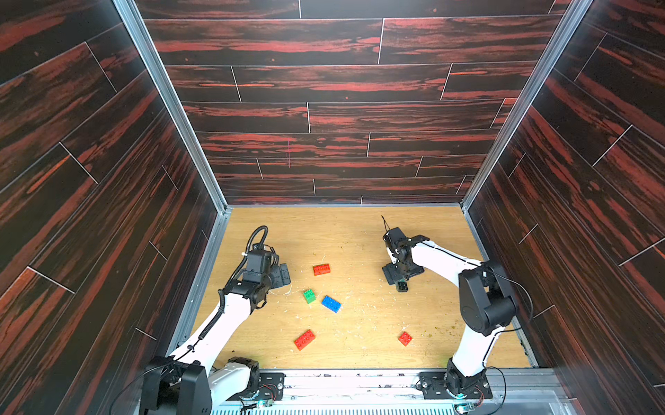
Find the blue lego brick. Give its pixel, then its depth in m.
(335, 306), 0.894 m
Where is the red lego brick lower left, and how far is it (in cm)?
(303, 341), 82.2 cm
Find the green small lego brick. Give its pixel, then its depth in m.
(310, 296), 0.898 m
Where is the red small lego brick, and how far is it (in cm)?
(404, 338), 82.6 cm
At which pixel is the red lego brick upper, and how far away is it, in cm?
(318, 269), 98.6 cm
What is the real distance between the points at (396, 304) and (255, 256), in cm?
54.7
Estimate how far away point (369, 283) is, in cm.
97.3
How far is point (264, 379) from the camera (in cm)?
75.5
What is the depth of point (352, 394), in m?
0.738
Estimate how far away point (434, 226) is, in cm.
115.1
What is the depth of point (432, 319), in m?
0.886
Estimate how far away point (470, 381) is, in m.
0.643
